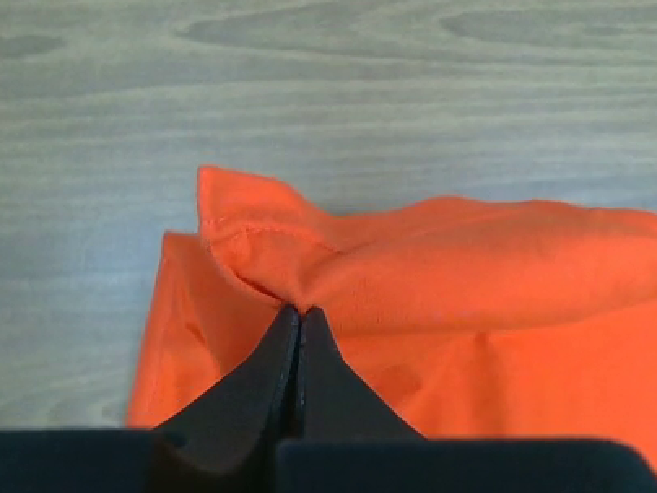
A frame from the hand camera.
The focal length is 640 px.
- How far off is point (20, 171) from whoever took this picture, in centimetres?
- Looks like 28 cm.
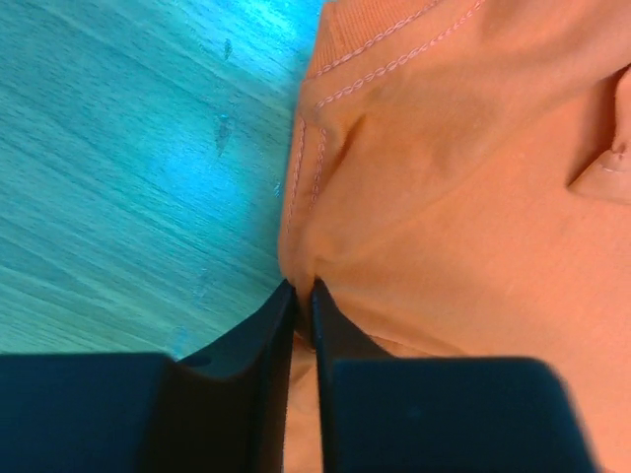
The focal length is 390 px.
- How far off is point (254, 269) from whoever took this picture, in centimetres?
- Looks like 15 cm.
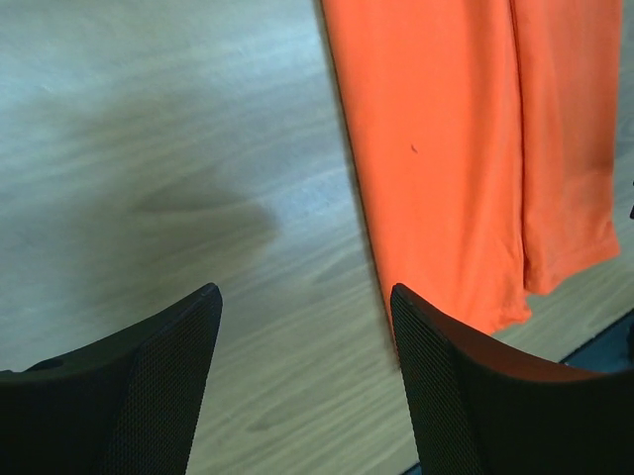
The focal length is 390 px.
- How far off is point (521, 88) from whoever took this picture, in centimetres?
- Looks like 24 cm.
